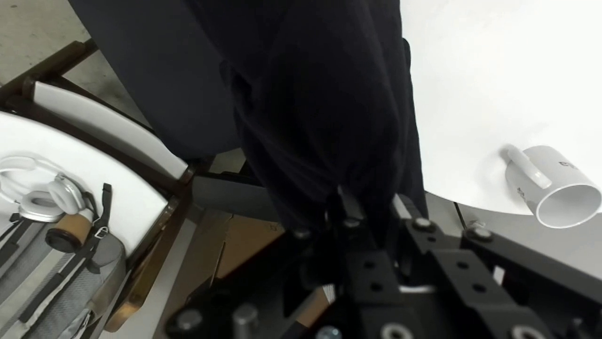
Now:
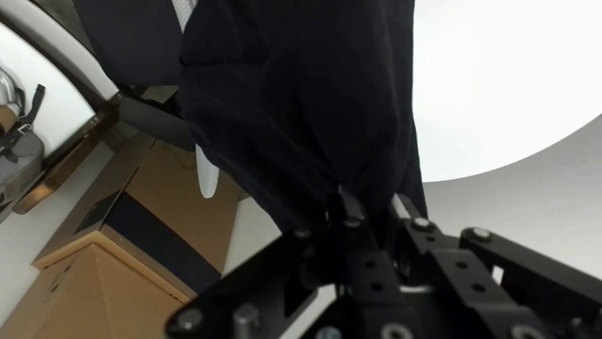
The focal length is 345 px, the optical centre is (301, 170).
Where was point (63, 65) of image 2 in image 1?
[127, 153]
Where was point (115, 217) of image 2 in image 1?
hidden
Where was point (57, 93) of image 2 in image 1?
[125, 188]
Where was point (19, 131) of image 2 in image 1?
[96, 236]
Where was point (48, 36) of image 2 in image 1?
[107, 127]
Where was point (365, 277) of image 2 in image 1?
on the gripper
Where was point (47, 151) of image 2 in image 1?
[128, 251]
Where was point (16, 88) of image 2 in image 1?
[83, 193]
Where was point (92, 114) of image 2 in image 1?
[165, 203]
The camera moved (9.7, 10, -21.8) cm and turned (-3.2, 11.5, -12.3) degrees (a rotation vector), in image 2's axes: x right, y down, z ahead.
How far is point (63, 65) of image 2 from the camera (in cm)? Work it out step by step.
In image 1: (127, 153)
Lens distortion: small
Corrected for the turn = (127, 153) rotated by (3.2, -11.5, 12.3) degrees = (39, 80)
Disparity in x = 39 - 63 = -24 px
Pixels from centre = 39 - 301 = -262 px
Depth = (focal length * move right - pixels from centre * move ahead) / disparity = (345 * 9.7 - (-262) * (-21.8)) / (-24) = (3346.5 - 5711.6) / (-24) = -2365.1 / (-24) = 98.5 cm
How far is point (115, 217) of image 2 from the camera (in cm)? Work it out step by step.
In image 1: hidden, so can't triangulate
Depth ≈ 106.6 cm
